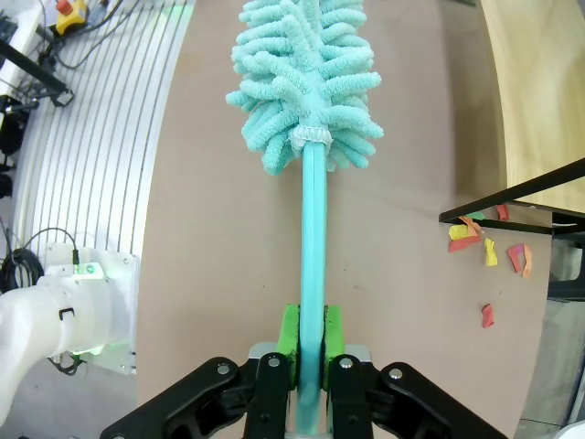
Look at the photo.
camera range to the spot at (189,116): 43.0 cm
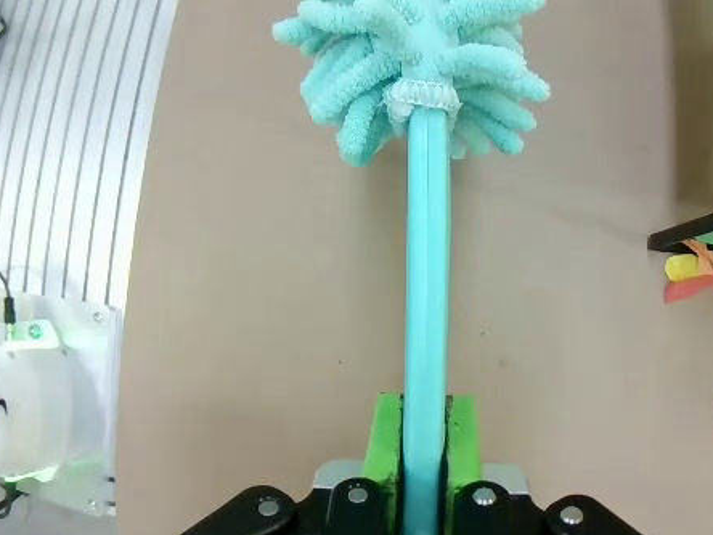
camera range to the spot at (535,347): 38.6 cm
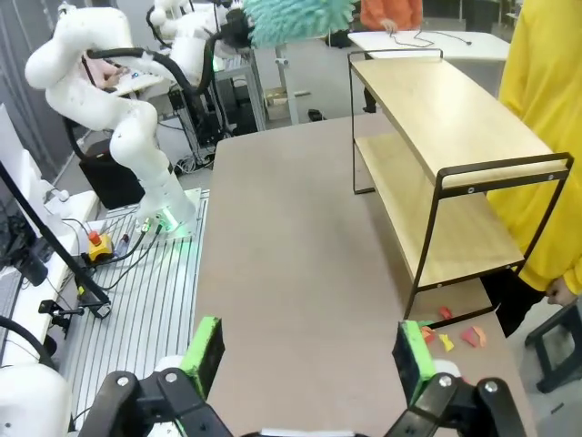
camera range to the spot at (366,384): 49.2 cm
